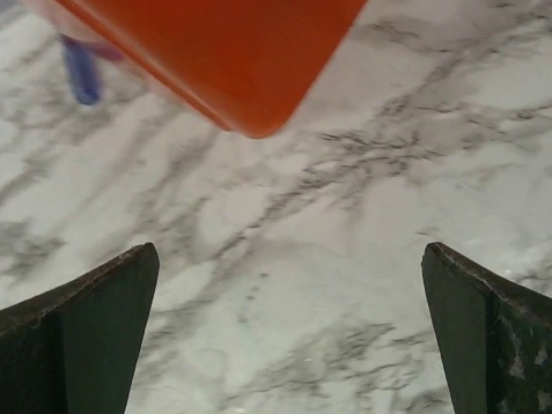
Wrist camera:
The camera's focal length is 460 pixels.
The surface at (x=21, y=243) and the surface at (x=50, y=342): which one is nearer to the camera?
The surface at (x=50, y=342)
The surface at (x=457, y=220) and the surface at (x=39, y=68): which one is nearer to the camera?
The surface at (x=457, y=220)
If I drew a straight line from the surface at (x=267, y=400) to the surface at (x=138, y=384), how long would it be?
109 mm
In the actual world, the surface at (x=21, y=243) is how far from the surface at (x=50, y=342)?
414 mm
600 mm: is the surface at (x=138, y=384) farther than that from the camera? (yes/no)
No
In the actual world, the surface at (x=39, y=68) is how far from the surface at (x=457, y=220)?
483 mm
